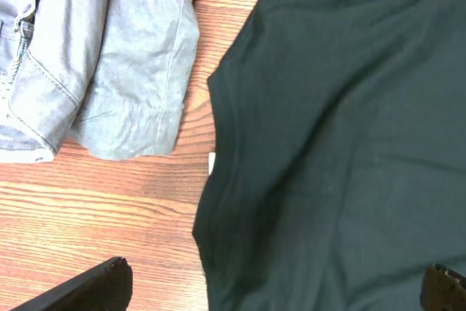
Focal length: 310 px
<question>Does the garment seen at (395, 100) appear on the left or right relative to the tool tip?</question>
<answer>right</answer>
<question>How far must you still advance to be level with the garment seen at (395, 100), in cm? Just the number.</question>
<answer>25.5</answer>
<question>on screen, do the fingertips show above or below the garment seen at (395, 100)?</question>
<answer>below</answer>
